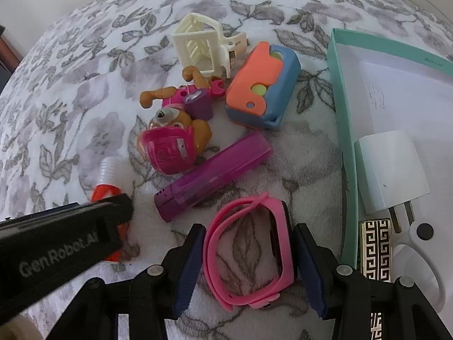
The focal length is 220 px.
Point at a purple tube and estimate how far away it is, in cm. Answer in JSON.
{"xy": [211, 177], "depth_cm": 13.1}
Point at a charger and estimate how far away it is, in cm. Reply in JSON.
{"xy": [389, 170], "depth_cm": 10.1}
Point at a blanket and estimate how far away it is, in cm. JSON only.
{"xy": [67, 98], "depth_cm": 19.3}
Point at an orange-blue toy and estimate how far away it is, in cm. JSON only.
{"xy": [261, 92], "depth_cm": 13.8}
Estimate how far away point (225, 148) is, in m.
0.138
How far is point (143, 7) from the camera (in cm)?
24.7
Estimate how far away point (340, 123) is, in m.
0.134
